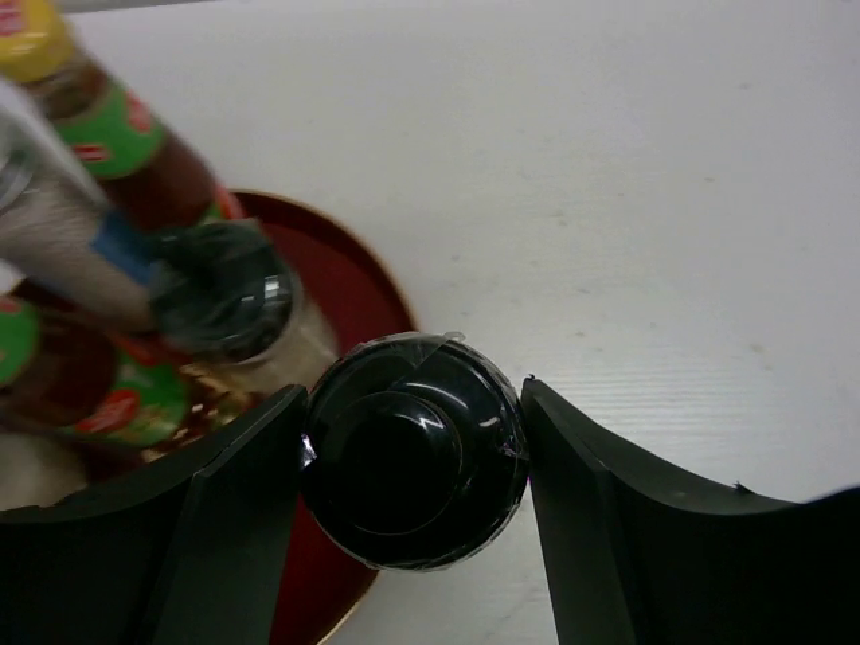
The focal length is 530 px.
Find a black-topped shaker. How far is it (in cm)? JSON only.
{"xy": [410, 464], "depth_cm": 11.0}
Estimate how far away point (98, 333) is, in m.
0.244
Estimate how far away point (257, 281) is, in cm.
22.9
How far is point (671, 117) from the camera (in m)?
0.379
